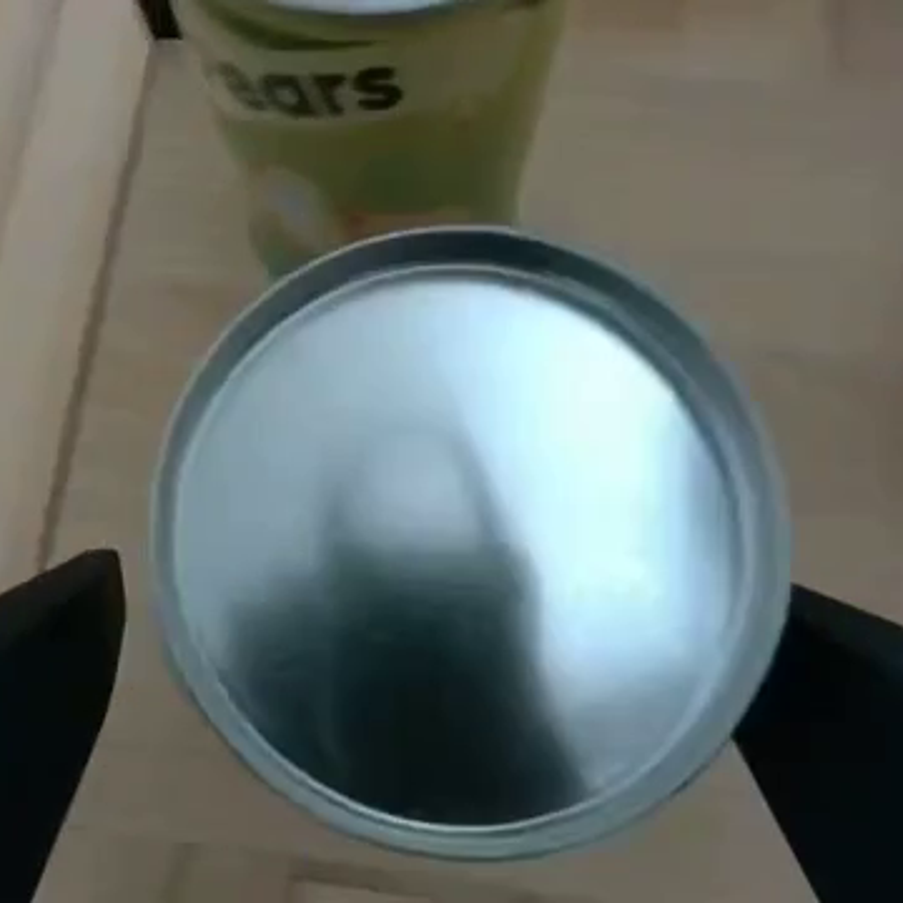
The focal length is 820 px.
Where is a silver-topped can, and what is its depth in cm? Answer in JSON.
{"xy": [462, 512], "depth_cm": 8.9}
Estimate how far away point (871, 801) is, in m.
0.08
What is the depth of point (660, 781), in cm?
7.7
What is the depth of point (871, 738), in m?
0.08
